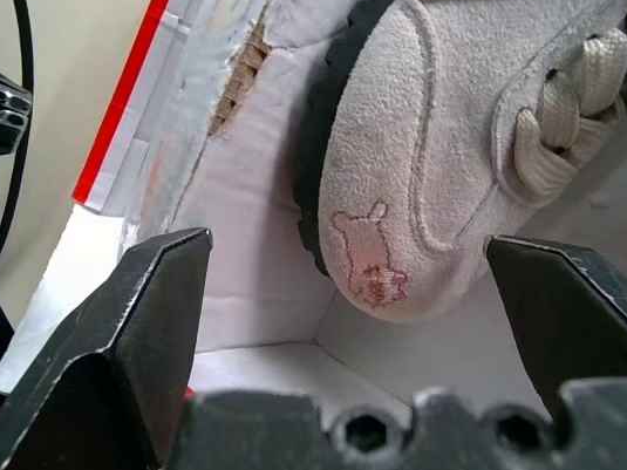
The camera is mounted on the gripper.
<question>Is the point at (532, 186) less than 26 centimetres out from the lens? Yes or no?</question>
<answer>Yes</answer>
<question>Is the point at (184, 31) less than 9 centimetres out from the lens? Yes or no?</question>
<answer>No</answer>
<question>Is the point at (587, 52) less than 5 centimetres out from the lens? Yes or no?</question>
<answer>No</answer>
<question>Is the point at (431, 179) less than 5 centimetres out from the lens? Yes or no?</question>
<answer>No</answer>
<question>Is the point at (441, 154) less than 4 centimetres out from the lens? Yes or no?</question>
<answer>No</answer>
